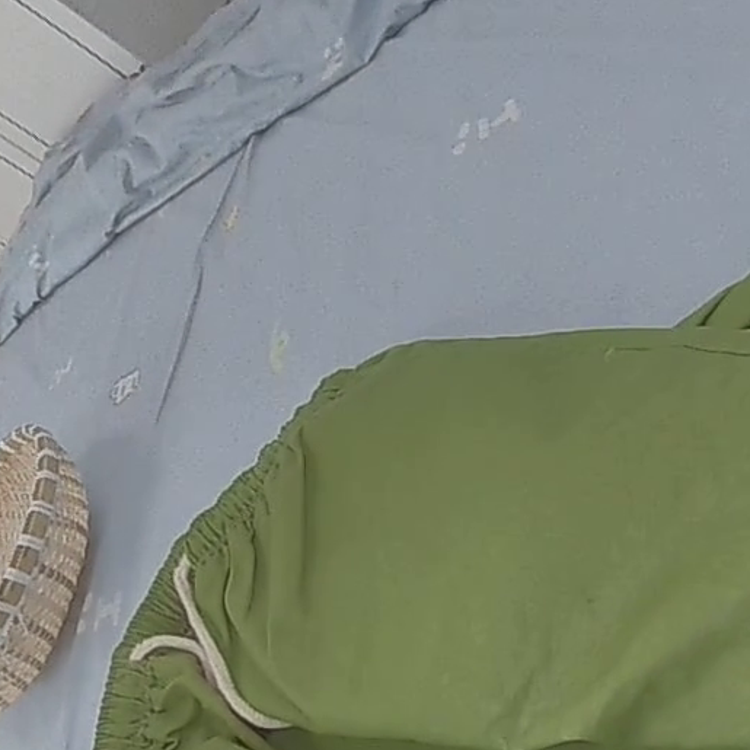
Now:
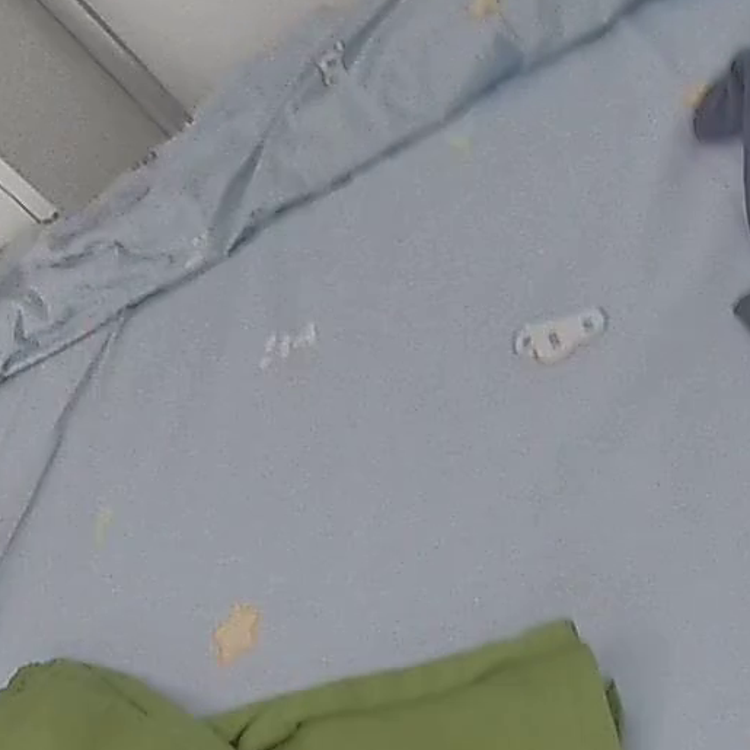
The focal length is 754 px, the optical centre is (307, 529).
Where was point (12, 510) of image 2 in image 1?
[154, 363]
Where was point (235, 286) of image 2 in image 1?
[391, 87]
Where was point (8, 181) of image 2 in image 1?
[88, 39]
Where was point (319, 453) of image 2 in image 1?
[559, 239]
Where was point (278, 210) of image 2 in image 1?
[428, 3]
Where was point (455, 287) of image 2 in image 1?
[693, 45]
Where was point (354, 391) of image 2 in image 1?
[588, 167]
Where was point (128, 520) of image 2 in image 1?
[310, 348]
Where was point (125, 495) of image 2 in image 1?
[300, 322]
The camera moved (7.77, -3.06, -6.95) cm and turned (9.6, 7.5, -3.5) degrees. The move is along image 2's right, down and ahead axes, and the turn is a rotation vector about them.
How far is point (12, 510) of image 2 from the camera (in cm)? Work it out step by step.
Match in image 1: (154, 363)
Lens distortion: too large to triangulate
Depth ≈ 73.2 cm
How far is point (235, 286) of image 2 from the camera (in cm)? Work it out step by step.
Match in image 1: (391, 87)
Lens distortion: too large to triangulate
Depth ≈ 68.3 cm
